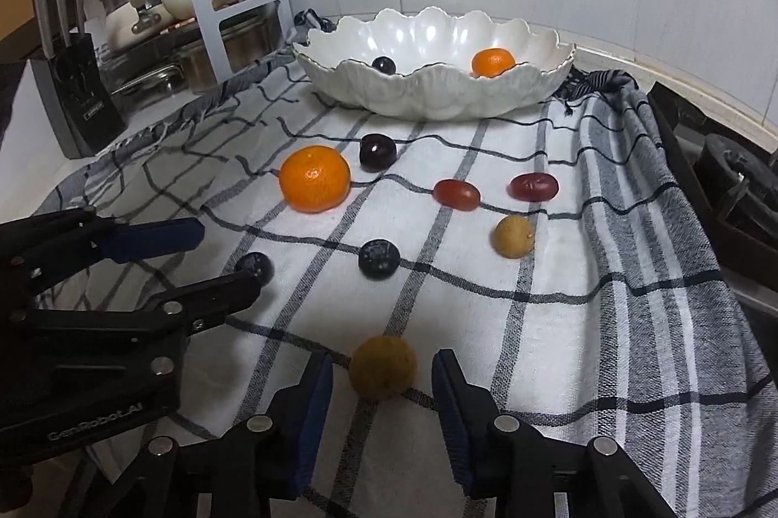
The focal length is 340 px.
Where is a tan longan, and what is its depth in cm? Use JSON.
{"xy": [383, 366], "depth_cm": 12.9}
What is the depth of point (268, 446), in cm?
7.1
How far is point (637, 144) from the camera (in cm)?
18.9
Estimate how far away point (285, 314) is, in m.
0.170
